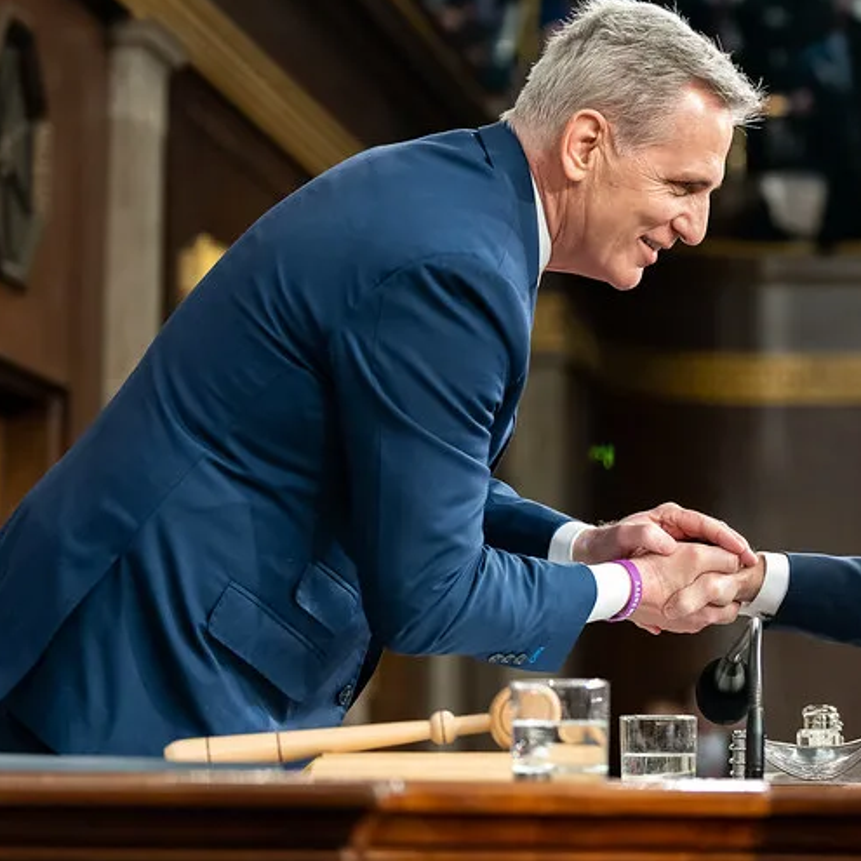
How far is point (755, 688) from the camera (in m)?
6.441
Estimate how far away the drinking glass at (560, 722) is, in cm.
485.2
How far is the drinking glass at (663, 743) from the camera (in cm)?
530.5
